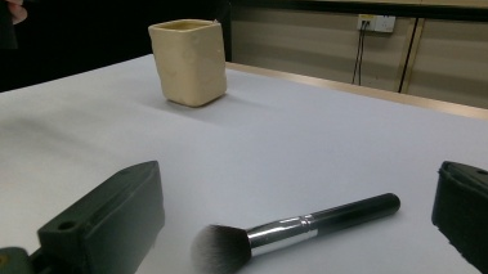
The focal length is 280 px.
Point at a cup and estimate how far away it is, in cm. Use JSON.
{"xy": [187, 39], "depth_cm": 35.6}
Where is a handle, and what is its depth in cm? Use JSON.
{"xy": [336, 219], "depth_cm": 21.0}
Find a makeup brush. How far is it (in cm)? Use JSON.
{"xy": [225, 245], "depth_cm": 18.2}
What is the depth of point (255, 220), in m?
0.23
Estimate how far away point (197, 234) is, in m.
0.21
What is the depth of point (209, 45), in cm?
38.5
